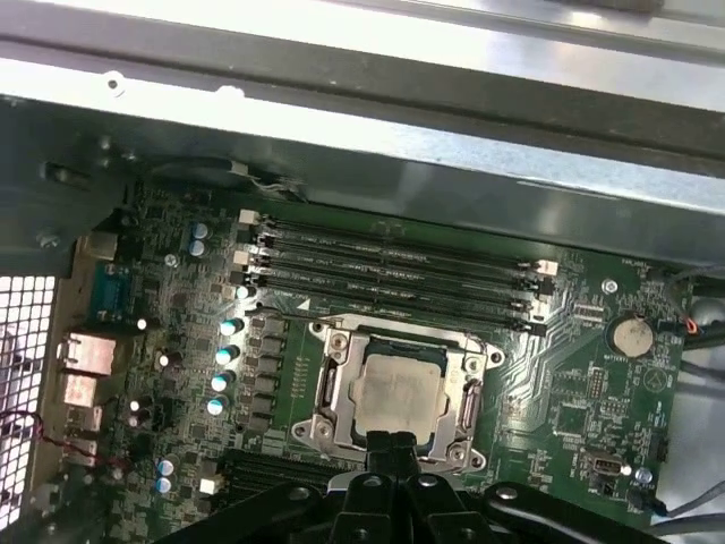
Input: At what distance from the camera does the cpu cover at (326, 391) appear? Use a full sentence.
Output: The cpu cover at (326, 391) sits 23.1 centimeters from the camera.
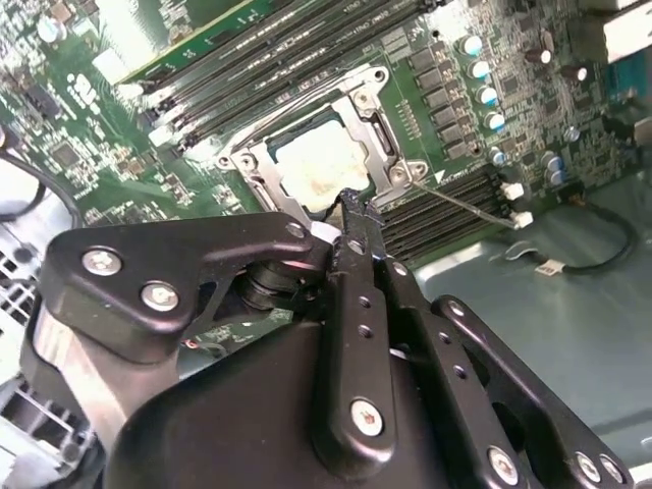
Input: At what distance from the camera does the thin metal locking lever at (474, 209) appear? Use a full sentence.
Output: The thin metal locking lever at (474, 209) sits 23.9 centimeters from the camera.
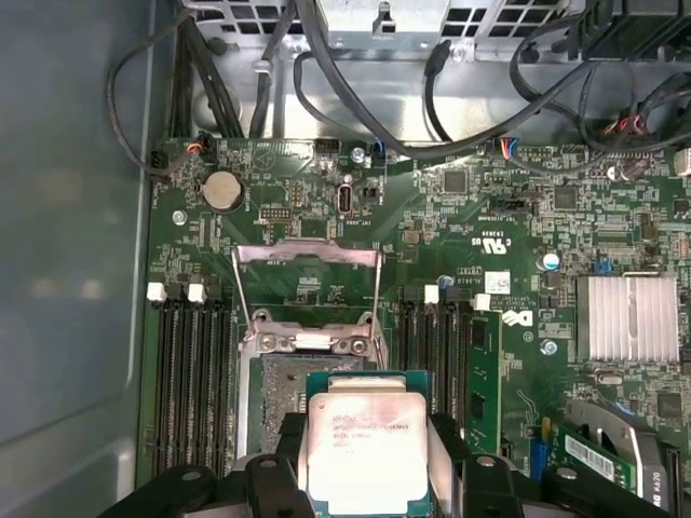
Input: At what distance from the camera does the cpu cover at (308, 251) appear? Use a full sentence.
Output: The cpu cover at (308, 251) sits 22.0 centimeters from the camera.
